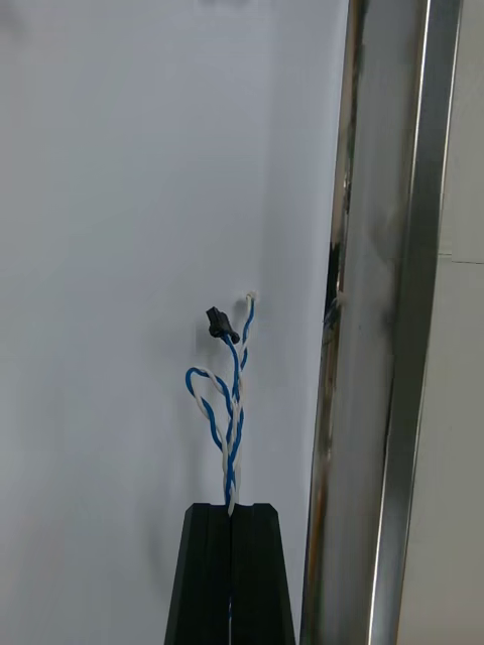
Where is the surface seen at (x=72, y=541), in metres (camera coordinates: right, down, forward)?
(-0.058, 0.079, 0.142)

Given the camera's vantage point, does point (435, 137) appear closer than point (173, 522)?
Yes

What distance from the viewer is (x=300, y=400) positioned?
148mm

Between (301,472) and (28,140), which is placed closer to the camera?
(28,140)

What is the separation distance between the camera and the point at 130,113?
12.9 cm

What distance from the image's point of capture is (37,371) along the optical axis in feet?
0.440

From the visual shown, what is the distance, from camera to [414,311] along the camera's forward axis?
0.122 metres

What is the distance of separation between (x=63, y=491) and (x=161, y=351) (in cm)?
6.1

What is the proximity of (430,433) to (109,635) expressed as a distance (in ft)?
0.479

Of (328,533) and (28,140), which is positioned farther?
(328,533)

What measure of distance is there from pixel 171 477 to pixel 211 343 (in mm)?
51

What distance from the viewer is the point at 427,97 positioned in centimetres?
11.3

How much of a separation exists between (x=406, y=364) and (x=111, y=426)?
0.331ft

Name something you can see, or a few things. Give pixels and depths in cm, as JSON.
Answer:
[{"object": "metal tray", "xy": [393, 302], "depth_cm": 12.3}]

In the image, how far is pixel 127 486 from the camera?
0.469ft

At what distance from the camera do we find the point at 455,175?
14.9 cm

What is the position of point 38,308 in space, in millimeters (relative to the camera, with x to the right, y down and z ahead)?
(-65, -4, 132)

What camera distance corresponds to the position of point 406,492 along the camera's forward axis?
0.126 metres
